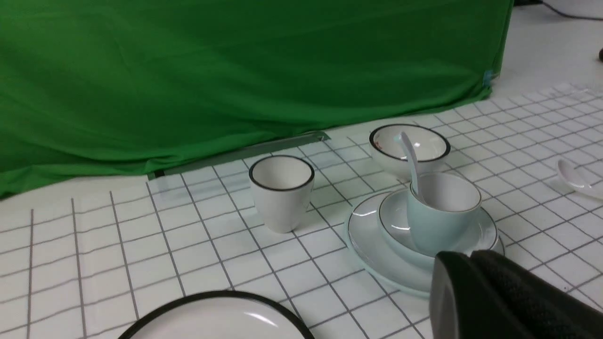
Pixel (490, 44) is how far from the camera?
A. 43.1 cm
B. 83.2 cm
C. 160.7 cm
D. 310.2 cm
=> B
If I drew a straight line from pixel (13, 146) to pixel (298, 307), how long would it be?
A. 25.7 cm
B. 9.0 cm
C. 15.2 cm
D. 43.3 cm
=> D
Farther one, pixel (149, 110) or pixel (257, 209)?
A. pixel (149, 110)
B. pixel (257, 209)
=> A
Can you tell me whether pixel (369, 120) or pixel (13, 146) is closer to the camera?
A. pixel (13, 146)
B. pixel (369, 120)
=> A
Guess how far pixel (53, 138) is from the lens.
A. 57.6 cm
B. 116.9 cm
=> A
